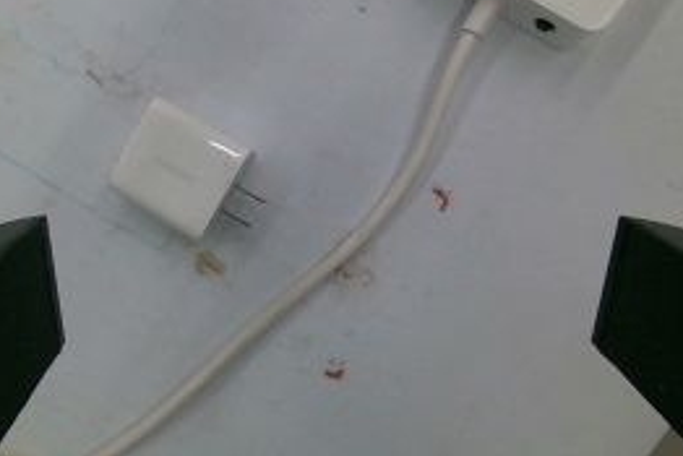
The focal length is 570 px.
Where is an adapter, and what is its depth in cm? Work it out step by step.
Location: (183, 165)
Opposite edges: (132, 140), (222, 197)
Apparent span = √((222 − 132)² + (197 − 140)²) = 107 px
Actual span ≈ 4.6 cm
Distance = focal length × actual span ÷ apparent span = 570 × 4.6 ÷ 107 = 24.5 cm
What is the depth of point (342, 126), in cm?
26.1
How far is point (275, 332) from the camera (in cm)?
27.3
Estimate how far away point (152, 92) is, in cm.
26.8
